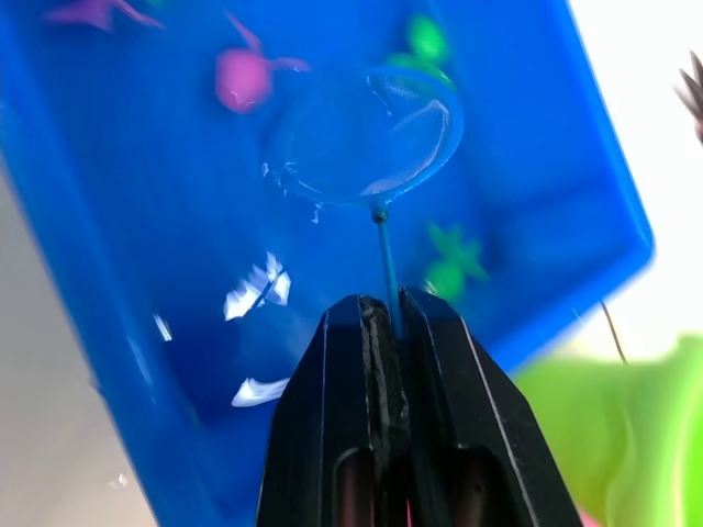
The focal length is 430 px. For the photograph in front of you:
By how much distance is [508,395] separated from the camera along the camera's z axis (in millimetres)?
63

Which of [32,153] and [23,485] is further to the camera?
[23,485]

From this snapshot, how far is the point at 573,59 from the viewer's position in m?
0.17

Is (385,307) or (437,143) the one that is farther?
(437,143)

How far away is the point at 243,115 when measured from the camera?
0.17 m

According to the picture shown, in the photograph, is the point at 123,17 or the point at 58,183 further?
the point at 123,17

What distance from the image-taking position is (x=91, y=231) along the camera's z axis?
0.303 ft

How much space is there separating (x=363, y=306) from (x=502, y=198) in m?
0.15

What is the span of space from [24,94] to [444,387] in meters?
0.10

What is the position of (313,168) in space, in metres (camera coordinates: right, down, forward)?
(-0.015, -0.036, 0.168)

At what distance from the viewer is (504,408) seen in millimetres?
61

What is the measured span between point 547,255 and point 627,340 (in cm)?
9.0

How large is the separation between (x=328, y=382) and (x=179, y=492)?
0.05 metres

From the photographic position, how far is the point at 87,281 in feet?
0.29

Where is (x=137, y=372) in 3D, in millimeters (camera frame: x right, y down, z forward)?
(-45, 24, 91)

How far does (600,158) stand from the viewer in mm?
176

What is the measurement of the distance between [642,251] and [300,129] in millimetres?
150

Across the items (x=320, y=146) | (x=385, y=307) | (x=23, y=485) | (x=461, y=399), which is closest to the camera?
(x=461, y=399)

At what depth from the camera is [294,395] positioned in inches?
2.47

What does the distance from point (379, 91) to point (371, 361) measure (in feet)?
0.44

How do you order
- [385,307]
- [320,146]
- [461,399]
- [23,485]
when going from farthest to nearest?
1. [320,146]
2. [23,485]
3. [385,307]
4. [461,399]

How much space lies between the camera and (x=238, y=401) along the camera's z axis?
0.499 feet

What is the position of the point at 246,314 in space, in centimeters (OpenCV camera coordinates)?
(-3.9, 2.0, 16.0)
